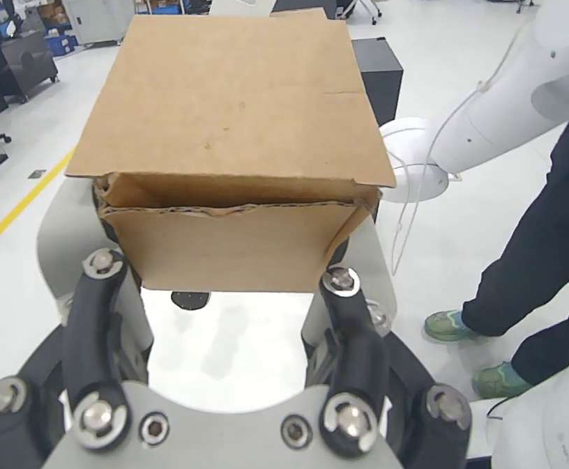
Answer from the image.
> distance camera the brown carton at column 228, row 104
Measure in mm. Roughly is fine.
around 89 millimeters
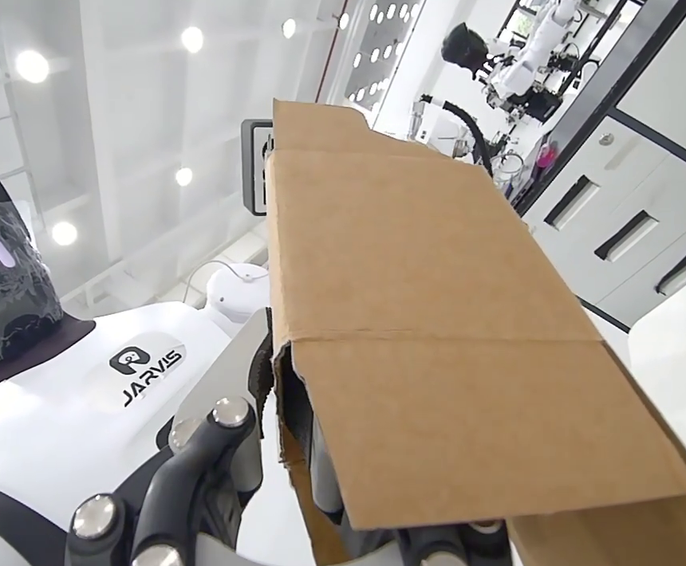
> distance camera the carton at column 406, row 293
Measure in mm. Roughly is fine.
around 98 millimeters
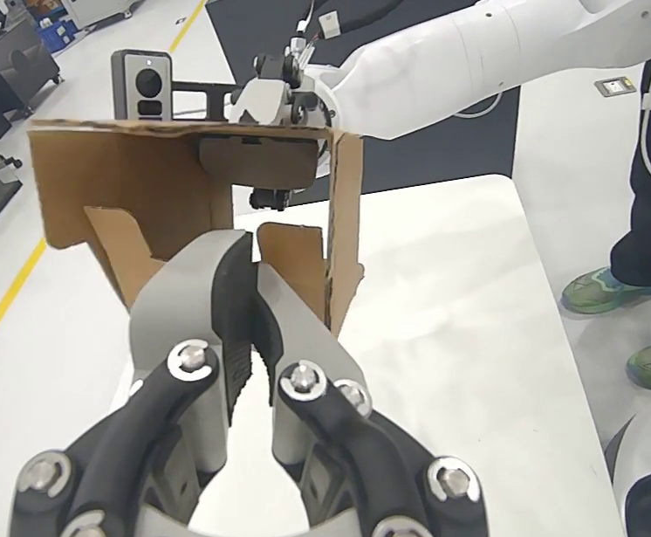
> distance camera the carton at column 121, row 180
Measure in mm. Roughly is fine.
around 146 millimeters
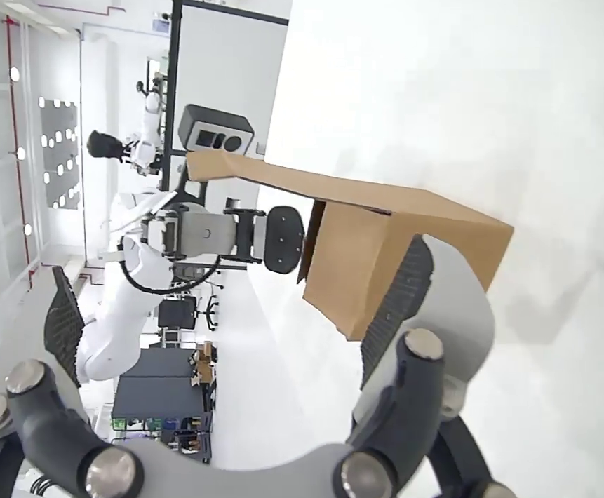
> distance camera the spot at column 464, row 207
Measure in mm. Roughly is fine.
around 227 millimeters
